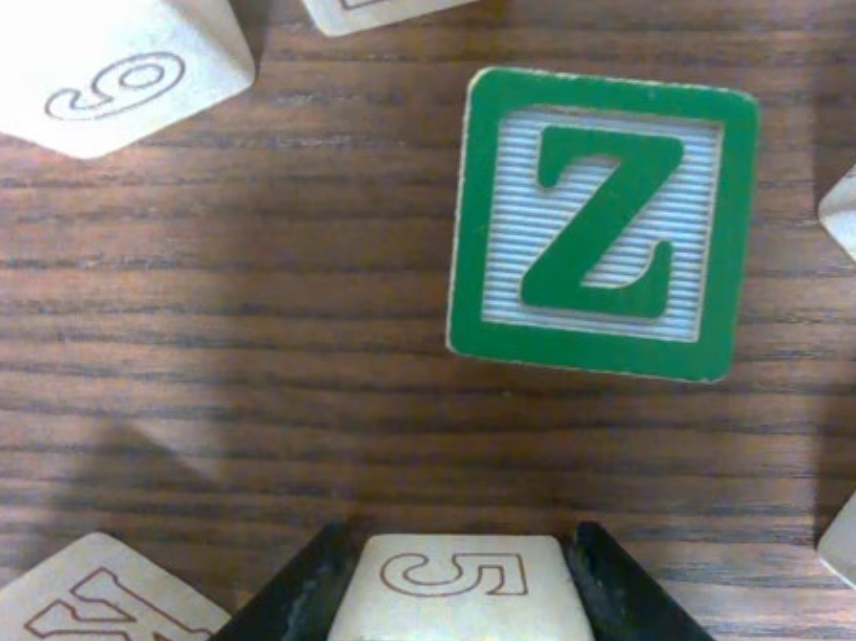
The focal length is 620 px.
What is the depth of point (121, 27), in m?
0.065
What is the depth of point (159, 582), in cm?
9.2
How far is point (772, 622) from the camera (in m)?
0.098
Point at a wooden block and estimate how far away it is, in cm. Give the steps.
Location: (462, 609)
Endpoints: (339, 609), (583, 609)
Span in pixels = 583 - 339 = 244 px
Real span: about 3.0 cm
Distance = focal length * real span / span in pixels = 620 * 3.0 / 244 = 7.6 cm
